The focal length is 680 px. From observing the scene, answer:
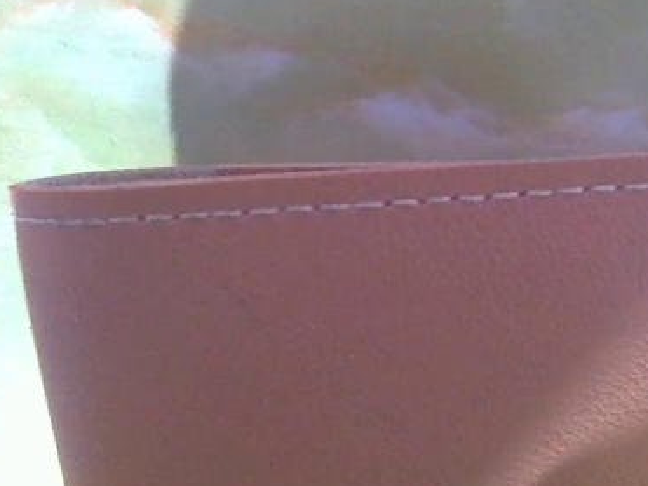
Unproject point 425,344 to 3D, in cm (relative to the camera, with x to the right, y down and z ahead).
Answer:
(0.9, 0.9, 5.8)

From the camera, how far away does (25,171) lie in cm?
8.9

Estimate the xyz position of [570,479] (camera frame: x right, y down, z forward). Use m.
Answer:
(0.023, 0.022, 0.059)

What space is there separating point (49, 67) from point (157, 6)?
0.015 metres

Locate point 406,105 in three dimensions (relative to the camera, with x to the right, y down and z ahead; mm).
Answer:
(10, -16, 81)

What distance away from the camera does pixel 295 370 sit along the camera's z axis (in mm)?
59

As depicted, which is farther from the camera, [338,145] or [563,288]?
[338,145]

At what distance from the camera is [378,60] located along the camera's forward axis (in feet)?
0.264

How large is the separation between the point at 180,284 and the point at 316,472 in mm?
21

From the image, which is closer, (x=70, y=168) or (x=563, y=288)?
(x=563, y=288)

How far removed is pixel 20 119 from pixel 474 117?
0.180ft

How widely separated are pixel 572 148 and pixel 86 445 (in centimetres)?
6.1

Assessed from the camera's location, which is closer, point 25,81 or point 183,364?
point 183,364

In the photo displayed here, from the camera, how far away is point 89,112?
0.283ft

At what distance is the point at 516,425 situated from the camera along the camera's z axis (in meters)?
0.058

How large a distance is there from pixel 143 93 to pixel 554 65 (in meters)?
0.049

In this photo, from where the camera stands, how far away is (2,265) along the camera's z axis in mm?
92

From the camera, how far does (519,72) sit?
0.257ft

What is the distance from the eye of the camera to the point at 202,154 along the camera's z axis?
8.5 cm

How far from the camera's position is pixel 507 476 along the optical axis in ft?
0.193

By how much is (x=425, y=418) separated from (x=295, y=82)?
43 millimetres
